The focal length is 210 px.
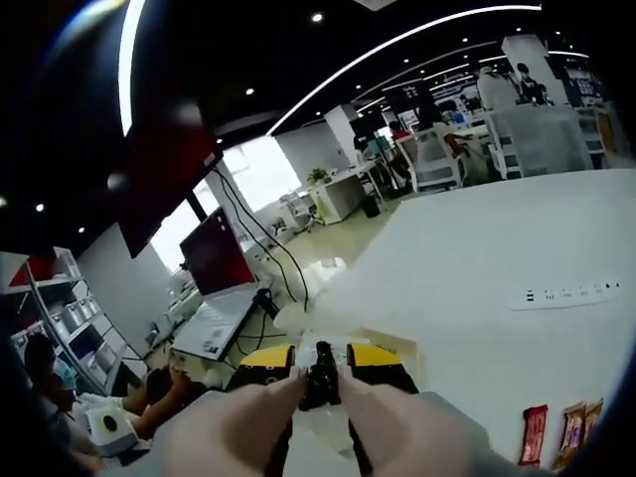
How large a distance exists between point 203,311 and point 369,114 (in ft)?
11.98

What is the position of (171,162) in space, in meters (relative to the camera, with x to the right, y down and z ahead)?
(-0.334, -0.186, 0.353)

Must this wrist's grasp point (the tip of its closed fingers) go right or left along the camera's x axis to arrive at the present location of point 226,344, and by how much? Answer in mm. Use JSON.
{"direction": "left", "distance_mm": 222}

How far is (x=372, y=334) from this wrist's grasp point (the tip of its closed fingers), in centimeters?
23.8

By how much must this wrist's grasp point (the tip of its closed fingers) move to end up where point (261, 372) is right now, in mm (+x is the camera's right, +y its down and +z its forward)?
(-35, -5, -57)

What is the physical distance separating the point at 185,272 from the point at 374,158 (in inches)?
145.15

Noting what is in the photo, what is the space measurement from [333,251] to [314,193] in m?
1.49

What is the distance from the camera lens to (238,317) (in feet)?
1.52

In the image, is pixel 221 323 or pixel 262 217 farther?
pixel 262 217

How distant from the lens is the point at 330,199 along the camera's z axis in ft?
12.25

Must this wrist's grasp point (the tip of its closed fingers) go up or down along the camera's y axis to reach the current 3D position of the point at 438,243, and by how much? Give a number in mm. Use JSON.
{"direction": "up", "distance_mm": 60}

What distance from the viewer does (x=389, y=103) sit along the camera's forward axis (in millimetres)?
1932

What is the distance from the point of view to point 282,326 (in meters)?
0.40

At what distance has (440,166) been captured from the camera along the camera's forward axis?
1.58m

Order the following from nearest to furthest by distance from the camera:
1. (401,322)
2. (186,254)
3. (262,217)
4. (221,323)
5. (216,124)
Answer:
(401,322) < (221,323) < (186,254) < (216,124) < (262,217)

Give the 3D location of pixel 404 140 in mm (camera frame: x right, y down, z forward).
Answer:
(770, -972, 1657)

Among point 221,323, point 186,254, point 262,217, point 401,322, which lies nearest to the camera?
point 401,322

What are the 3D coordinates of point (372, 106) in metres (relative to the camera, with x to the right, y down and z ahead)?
(1.609, -4.420, 5.482)

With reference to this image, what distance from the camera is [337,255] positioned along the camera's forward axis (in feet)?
8.93

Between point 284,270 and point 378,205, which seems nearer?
point 284,270

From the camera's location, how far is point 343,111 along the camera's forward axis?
511.6 cm

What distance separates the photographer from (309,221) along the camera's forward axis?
4590 millimetres

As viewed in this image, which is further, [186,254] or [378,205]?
[378,205]

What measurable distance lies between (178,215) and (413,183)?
13.481ft

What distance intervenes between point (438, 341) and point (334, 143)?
267.03 inches

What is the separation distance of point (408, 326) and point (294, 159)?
222.93 inches

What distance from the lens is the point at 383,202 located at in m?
3.53
